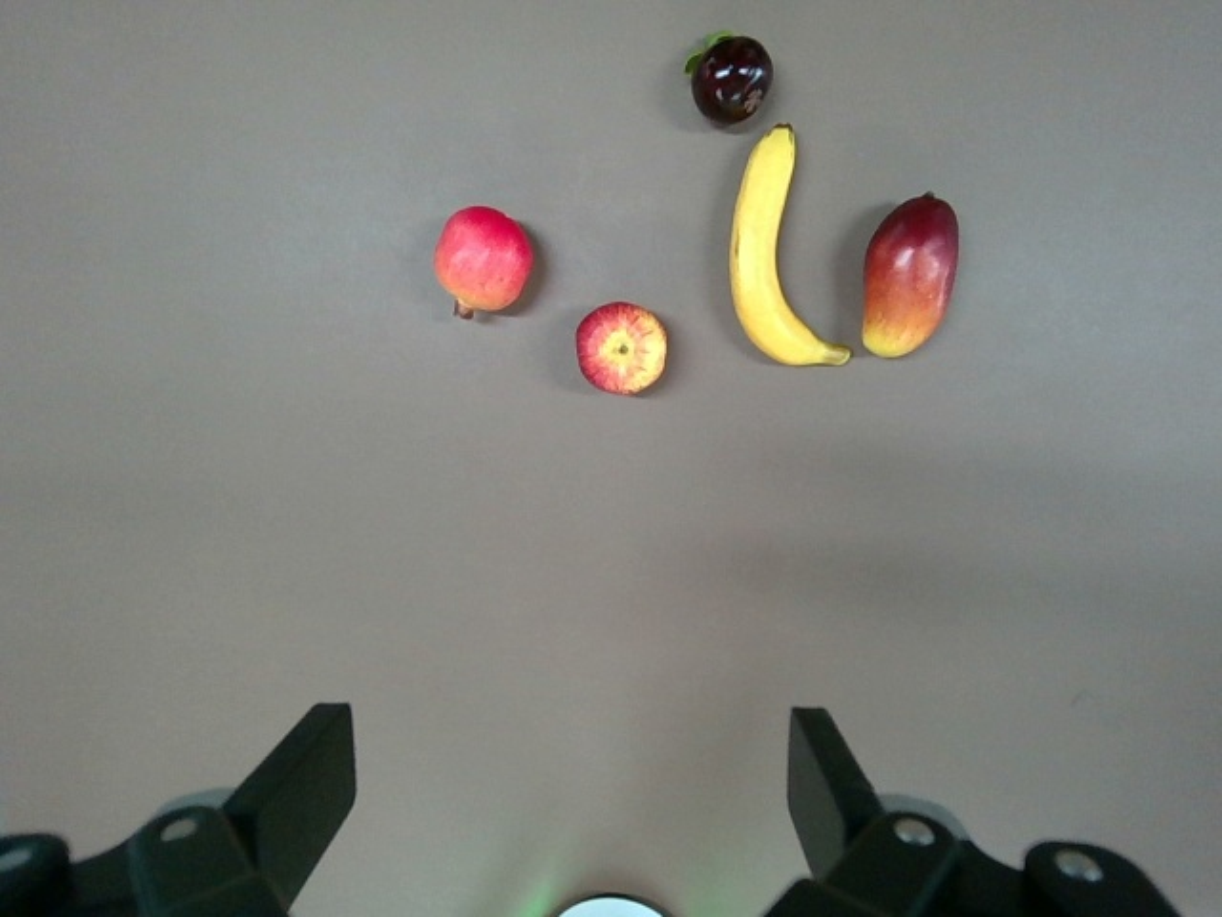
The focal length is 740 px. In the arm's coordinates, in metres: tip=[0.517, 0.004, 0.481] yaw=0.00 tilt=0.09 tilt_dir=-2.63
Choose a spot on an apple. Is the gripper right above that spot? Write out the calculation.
Apple: pixel (621, 335)
Spot straight below the gripper: (651, 462)
Gap right in the image ≈ -0.019 m
Gap up in the image ≈ 0.108 m
Image right, in the arm's axes = (cos(yaw), sin(yaw)) = (cos(0.00), sin(0.00)) = (1.000, 0.000)
Image up, in the arm's axes = (-sin(yaw), cos(yaw)) = (0.000, 1.000)
Move = gap right × image right + gap up × image up = -0.019 × (1.000, 0.000) + 0.108 × (0.000, 1.000) = (-0.019, 0.108) m
New position = tip + move = (0.517, 0.004) + (-0.019, 0.108) = (0.498, 0.112) m
Distance to move = √((-0.019)² + 0.108²) = 0.110 m
Lined up (within 0.02 m)? 0.110 ≥ 0.02, so no
